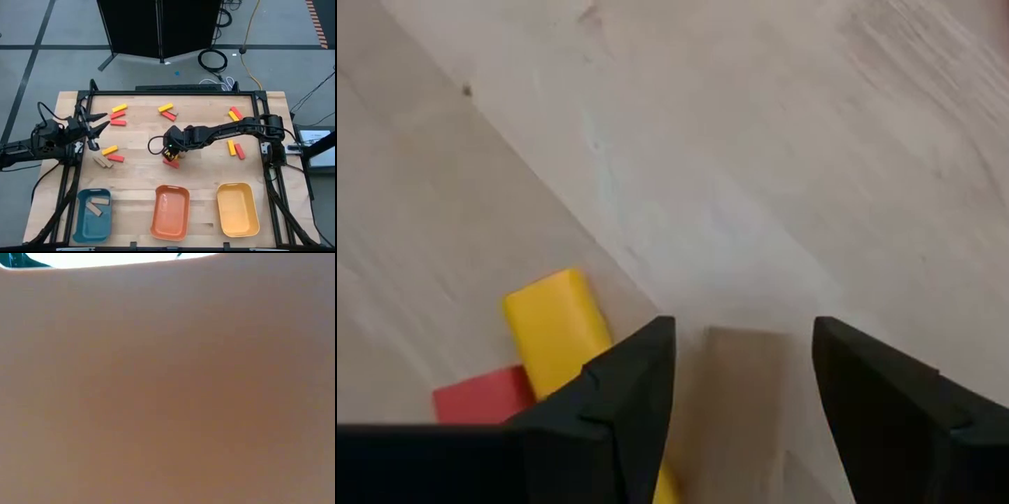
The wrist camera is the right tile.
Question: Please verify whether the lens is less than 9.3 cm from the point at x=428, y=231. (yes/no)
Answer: No

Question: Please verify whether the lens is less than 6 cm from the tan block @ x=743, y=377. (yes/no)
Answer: No

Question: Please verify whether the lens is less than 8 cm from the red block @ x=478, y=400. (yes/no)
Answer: No

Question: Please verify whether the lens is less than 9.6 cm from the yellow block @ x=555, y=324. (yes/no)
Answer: No

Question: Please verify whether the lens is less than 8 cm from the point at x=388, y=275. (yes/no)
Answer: No

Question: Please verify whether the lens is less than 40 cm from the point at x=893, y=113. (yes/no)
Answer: Yes

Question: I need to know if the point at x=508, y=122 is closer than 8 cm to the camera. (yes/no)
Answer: No

